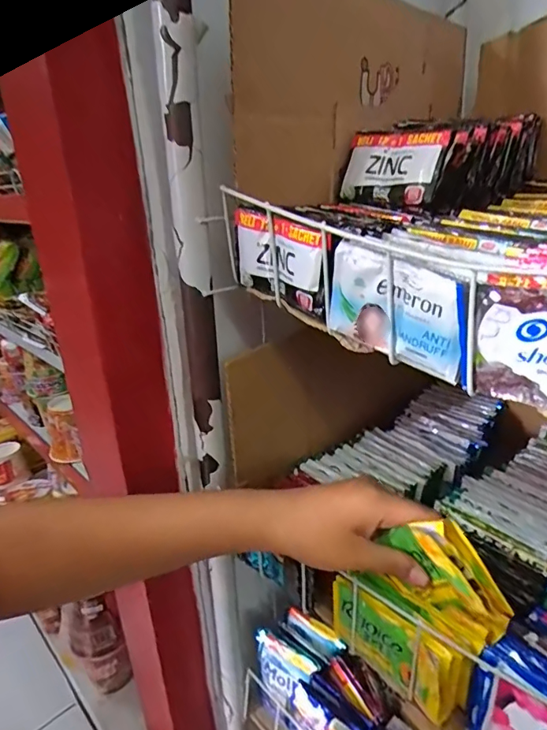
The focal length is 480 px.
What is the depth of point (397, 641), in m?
0.339
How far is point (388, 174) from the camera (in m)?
0.384
